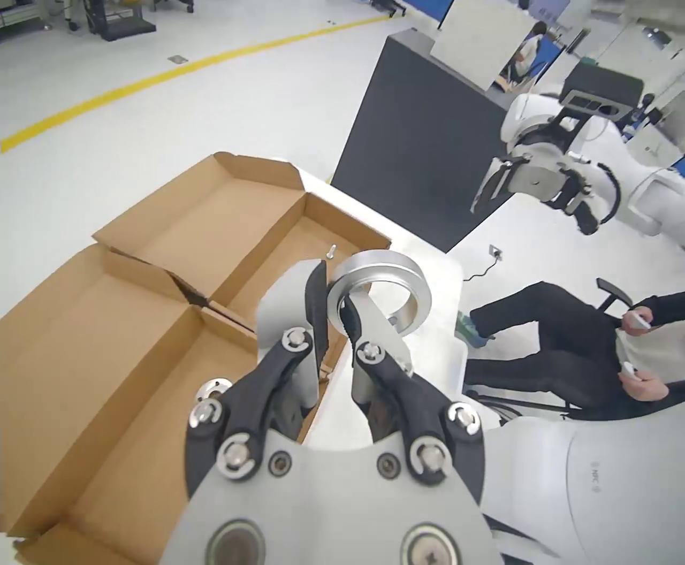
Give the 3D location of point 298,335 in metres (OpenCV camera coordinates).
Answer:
(-0.011, 0.016, 0.082)

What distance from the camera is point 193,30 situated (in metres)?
2.313

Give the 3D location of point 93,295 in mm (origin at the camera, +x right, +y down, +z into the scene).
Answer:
(-392, 15, 399)

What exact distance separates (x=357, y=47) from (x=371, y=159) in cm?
360.7

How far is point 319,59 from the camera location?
2843 mm

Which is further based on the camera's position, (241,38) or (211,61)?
(241,38)

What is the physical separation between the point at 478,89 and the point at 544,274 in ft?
6.163

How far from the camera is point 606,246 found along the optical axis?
2788 mm

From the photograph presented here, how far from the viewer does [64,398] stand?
0.285 m

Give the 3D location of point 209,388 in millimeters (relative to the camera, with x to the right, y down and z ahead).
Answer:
(-183, 151, 371)

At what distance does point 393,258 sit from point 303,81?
311.8 cm

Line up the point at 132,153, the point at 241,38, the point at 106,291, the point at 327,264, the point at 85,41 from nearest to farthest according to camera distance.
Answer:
the point at 106,291, the point at 327,264, the point at 132,153, the point at 85,41, the point at 241,38

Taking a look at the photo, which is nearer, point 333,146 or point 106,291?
point 106,291

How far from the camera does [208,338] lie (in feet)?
1.351

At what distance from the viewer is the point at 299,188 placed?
54.8cm

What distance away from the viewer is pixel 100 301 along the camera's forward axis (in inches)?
15.18

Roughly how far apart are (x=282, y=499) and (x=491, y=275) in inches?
85.82

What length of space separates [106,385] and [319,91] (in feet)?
9.817

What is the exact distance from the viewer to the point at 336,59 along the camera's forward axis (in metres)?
3.018

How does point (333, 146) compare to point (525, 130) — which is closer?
point (525, 130)

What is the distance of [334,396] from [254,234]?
0.316 metres

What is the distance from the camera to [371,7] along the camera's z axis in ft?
16.399

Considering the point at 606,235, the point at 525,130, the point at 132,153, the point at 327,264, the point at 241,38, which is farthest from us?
the point at 606,235
